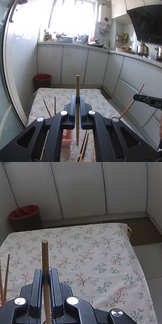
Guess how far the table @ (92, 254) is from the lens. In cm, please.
55 centimetres

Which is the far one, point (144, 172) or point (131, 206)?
point (131, 206)

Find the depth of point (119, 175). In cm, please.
104 centimetres

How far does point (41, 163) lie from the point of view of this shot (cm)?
96 centimetres

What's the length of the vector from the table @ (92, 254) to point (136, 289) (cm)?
22 centimetres

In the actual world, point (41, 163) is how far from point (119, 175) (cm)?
63 centimetres

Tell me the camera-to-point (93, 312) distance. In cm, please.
7 centimetres

